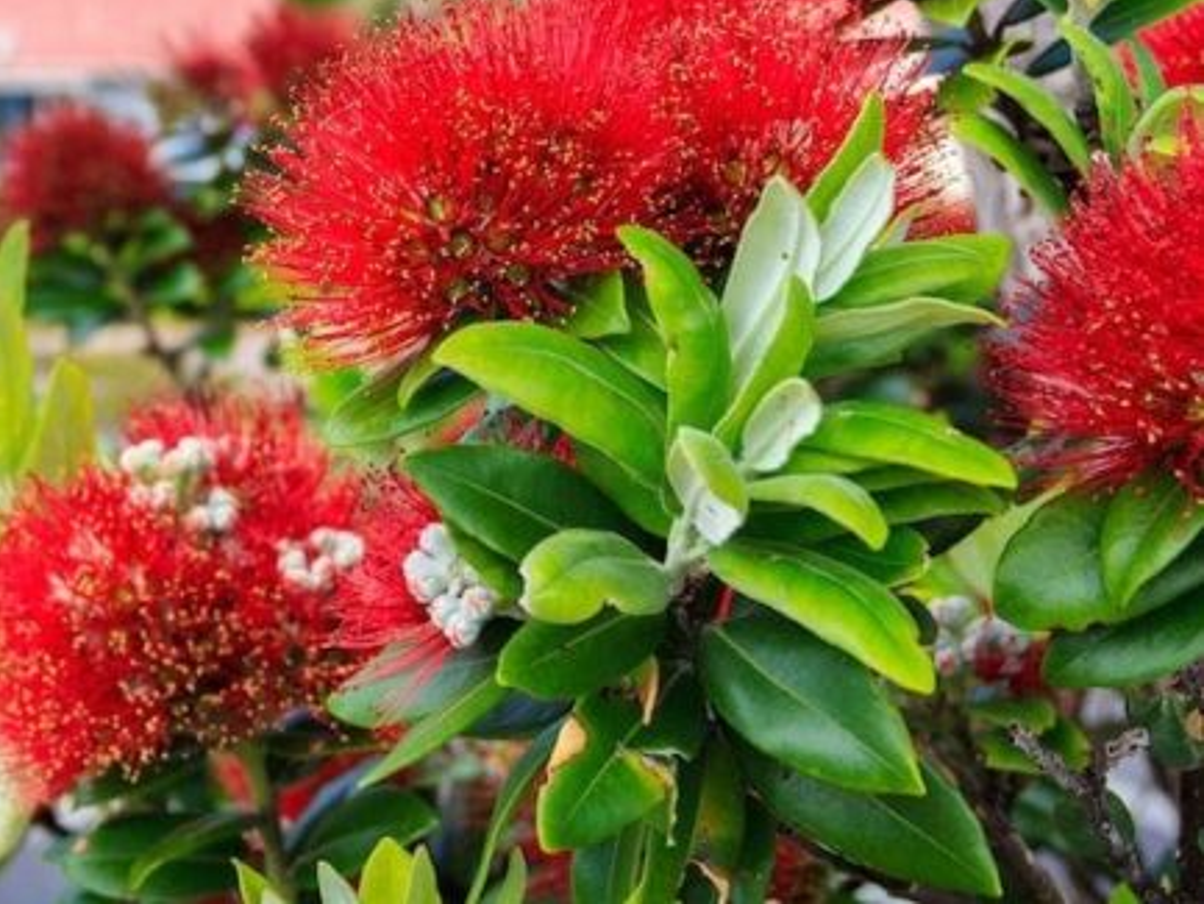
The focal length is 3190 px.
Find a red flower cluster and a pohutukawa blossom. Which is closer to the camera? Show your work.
Red flower cluster: at (557, 140), depth ≈ 89.1 cm
Pohutukawa blossom: at (165, 596), depth ≈ 105.3 cm
Depths: 89.1 < 105.3
Answer: red flower cluster
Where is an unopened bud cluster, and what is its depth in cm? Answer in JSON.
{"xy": [449, 588], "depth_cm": 90.4}
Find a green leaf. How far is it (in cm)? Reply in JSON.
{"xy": [830, 604], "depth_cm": 82.7}
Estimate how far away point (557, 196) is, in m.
0.890
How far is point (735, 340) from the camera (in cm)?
87.1
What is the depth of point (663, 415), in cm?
87.7
